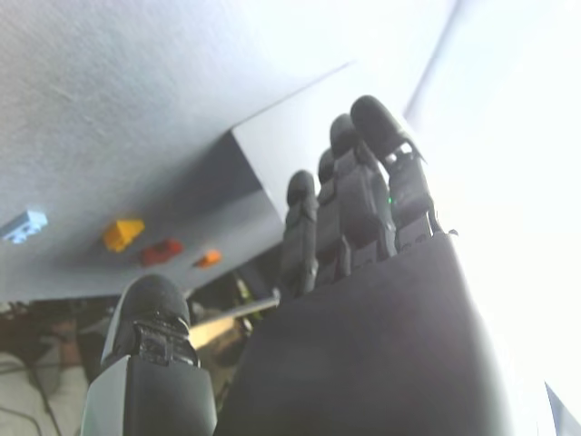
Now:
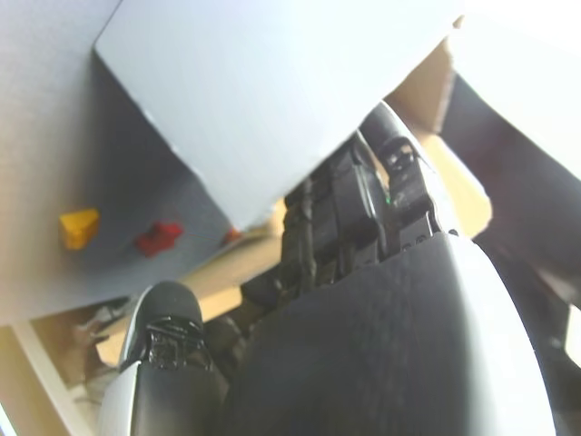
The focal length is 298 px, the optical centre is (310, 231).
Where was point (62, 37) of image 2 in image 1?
[219, 121]
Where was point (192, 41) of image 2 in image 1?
[310, 161]
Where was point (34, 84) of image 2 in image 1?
[184, 141]
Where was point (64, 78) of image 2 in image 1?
[201, 141]
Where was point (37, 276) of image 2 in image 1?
[57, 264]
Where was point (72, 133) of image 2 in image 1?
[176, 171]
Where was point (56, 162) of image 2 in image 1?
[152, 186]
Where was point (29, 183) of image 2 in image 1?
[122, 196]
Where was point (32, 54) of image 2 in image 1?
[197, 126]
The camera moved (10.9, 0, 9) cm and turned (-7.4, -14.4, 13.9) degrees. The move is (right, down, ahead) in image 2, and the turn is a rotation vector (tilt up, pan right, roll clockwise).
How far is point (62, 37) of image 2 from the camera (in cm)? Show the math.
In image 1: (219, 121)
Lens distortion: too large to triangulate
Estimated depth ~ 17.3 cm
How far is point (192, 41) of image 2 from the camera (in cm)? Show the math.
In image 1: (310, 161)
Lens distortion: small
Without the rotation = (310, 161) rotated by (7.4, 14.4, -13.9) degrees = (364, 109)
Parallax in x = 364 - 192 = 172 px
Pixels from centre = 364 - 310 = 54 px
Depth = (focal length * move right - pixels from centre * move ahead) / parallax = (298 * 10.9 - 54 * 9) / 172 = (3248.2 - 486) / 172 = 2762.2 / 172 = 16.1 cm
